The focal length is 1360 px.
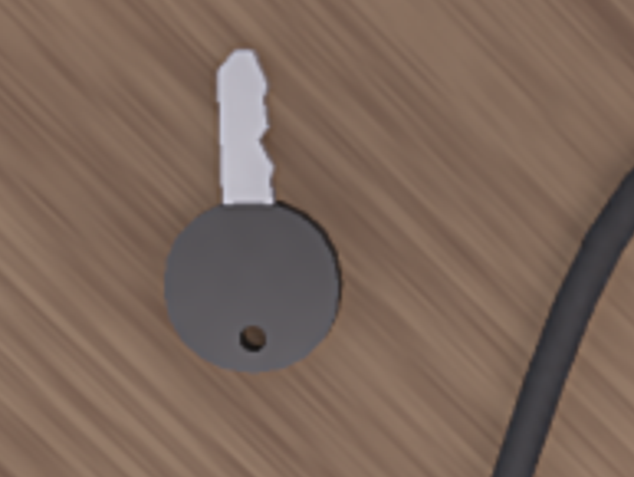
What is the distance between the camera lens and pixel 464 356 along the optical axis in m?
0.203

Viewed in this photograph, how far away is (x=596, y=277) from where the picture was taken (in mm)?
191

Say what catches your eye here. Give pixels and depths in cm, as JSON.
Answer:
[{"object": "key", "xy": [251, 248], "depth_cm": 20.2}]

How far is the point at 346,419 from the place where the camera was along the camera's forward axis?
20.8cm

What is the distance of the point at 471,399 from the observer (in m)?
0.204
